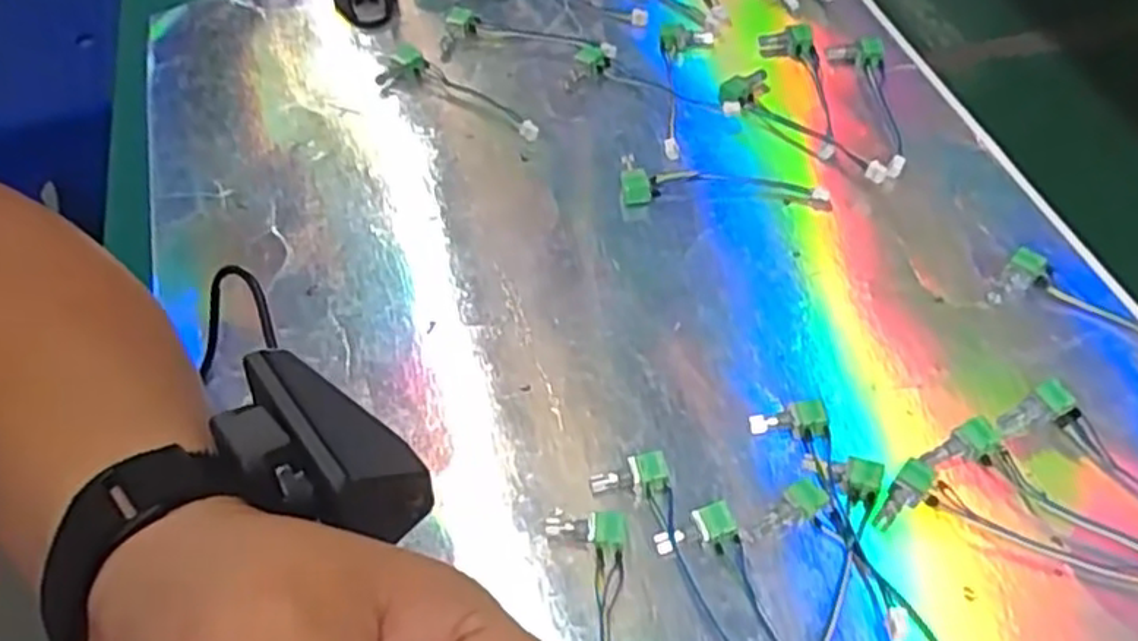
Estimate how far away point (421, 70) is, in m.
0.43
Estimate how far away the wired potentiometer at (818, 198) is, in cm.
39.9
